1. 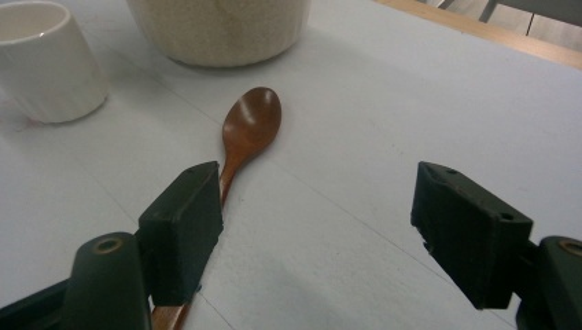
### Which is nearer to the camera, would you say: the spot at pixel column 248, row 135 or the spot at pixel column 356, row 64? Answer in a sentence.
Measured from the camera, the closer of the spot at pixel column 248, row 135 and the spot at pixel column 356, row 64 is the spot at pixel column 248, row 135.

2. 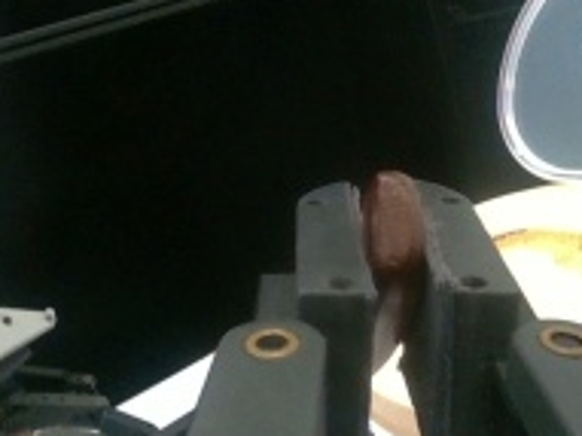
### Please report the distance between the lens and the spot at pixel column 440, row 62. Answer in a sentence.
The spot at pixel column 440, row 62 has a depth from the camera of 158.6 centimeters.

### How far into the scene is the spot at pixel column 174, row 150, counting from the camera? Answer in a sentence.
The spot at pixel column 174, row 150 is at a depth of 133.5 centimeters.

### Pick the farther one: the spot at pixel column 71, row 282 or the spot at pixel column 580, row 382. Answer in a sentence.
Out of the spot at pixel column 71, row 282 and the spot at pixel column 580, row 382, the one further from the camera is the spot at pixel column 71, row 282.

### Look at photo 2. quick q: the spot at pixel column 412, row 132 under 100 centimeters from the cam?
No.

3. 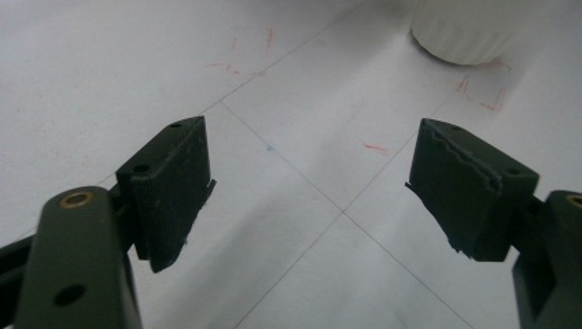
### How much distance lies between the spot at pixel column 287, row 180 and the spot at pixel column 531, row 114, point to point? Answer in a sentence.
The distance from the spot at pixel column 287, row 180 to the spot at pixel column 531, row 114 is 15.6 centimeters.

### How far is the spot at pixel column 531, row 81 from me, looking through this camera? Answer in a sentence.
The range from the camera to the spot at pixel column 531, row 81 is 19.2 centimeters.

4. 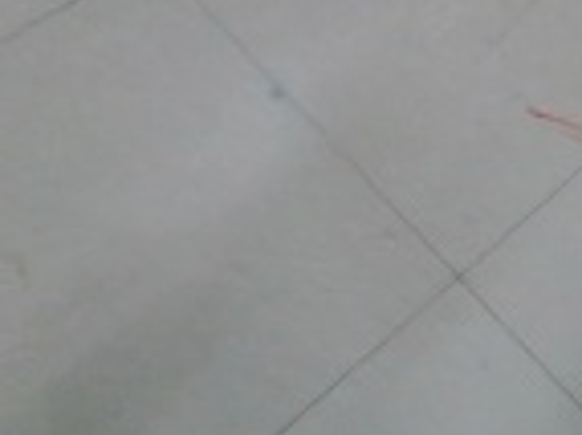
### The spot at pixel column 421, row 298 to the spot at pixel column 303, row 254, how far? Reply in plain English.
Straight-line distance, the spot at pixel column 421, row 298 to the spot at pixel column 303, row 254: 2.3 centimeters.

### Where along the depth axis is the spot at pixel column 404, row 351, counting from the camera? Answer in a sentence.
The estimated depth of the spot at pixel column 404, row 351 from the camera is 15.9 centimeters.

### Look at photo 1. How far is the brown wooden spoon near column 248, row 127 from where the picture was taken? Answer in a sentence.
Seen from the camera, the brown wooden spoon near column 248, row 127 lies at a depth of 21.7 centimeters.

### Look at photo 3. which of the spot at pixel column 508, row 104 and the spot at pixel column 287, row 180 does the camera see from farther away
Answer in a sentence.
Of the spot at pixel column 508, row 104 and the spot at pixel column 287, row 180, the camera is farther from the spot at pixel column 508, row 104.

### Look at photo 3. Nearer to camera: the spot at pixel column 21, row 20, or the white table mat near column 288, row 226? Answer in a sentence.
The nearer to the camera, of the spot at pixel column 21, row 20 and the white table mat near column 288, row 226, is the white table mat near column 288, row 226.

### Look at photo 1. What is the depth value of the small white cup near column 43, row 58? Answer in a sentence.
The estimated depth of the small white cup near column 43, row 58 from the camera is 19.2 centimeters.

